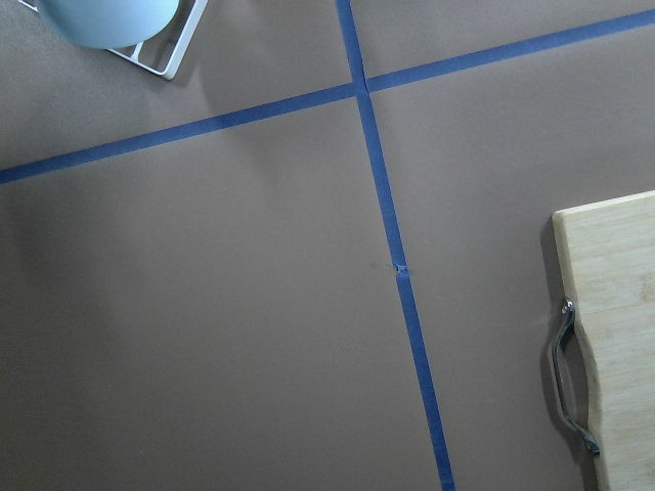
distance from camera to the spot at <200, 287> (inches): 14.1
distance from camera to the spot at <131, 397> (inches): 14.5
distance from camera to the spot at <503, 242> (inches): 13.5
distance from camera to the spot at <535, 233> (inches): 13.5
